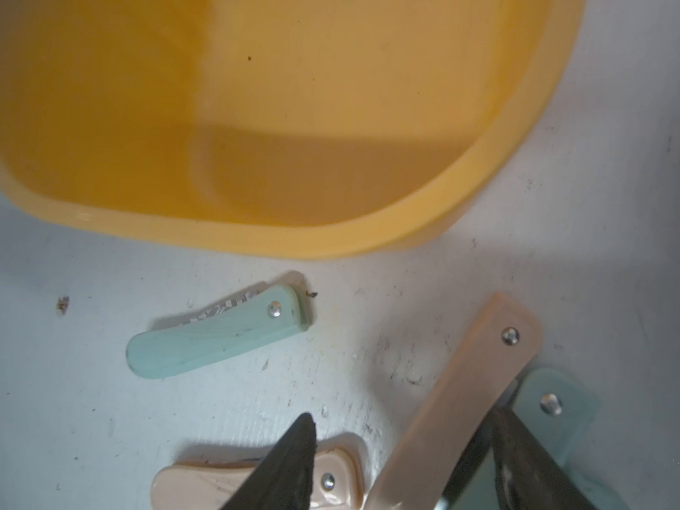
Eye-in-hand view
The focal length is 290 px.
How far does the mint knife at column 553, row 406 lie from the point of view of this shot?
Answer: About 8.6 cm.
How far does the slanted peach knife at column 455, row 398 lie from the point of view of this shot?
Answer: About 9.4 cm.
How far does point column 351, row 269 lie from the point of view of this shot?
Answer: About 12.0 cm.
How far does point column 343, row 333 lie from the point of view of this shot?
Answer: About 11.8 cm.
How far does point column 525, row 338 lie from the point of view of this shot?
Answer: About 9.2 cm.
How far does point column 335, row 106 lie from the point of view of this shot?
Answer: About 13.1 cm.
